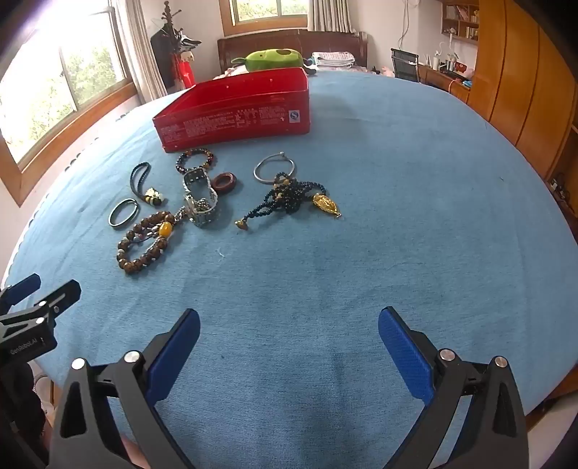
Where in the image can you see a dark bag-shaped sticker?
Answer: I don't see the dark bag-shaped sticker anywhere in the frame.
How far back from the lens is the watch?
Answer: 8.3 inches
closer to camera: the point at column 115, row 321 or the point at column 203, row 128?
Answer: The point at column 115, row 321
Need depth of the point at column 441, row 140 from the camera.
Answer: 11.4 inches
